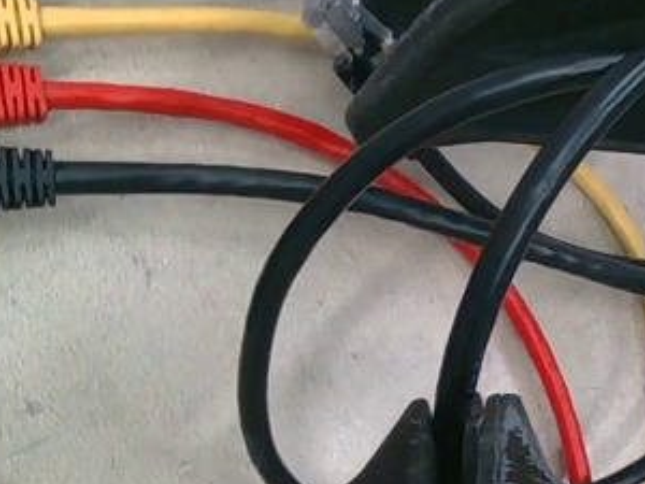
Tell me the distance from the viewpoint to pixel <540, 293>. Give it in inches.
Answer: 9.3 inches.
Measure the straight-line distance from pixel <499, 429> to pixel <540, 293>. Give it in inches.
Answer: 4.7 inches.
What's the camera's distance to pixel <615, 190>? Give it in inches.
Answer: 9.9 inches.
